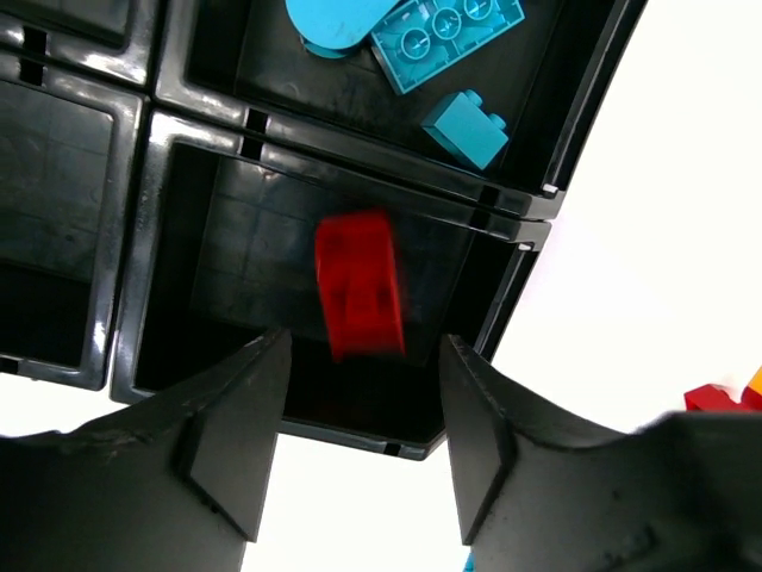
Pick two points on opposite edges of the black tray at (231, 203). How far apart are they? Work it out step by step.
True size ~ 17.7 cm
Edges: (130, 253), (493, 350)
Size in the image = sqrt((493 - 130)**2 + (350 - 253)**2) = 376 px
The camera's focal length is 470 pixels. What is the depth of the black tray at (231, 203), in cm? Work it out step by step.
Distance = focal length * true size / size in the image = 470 * 17.7 / 376 = 22.1 cm
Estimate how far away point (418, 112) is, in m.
0.238
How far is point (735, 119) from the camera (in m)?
0.259
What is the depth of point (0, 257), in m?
0.242
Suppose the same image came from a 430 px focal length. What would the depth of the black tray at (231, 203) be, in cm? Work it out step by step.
Distance = focal length * true size / size in the image = 430 * 17.7 / 376 = 20.2 cm
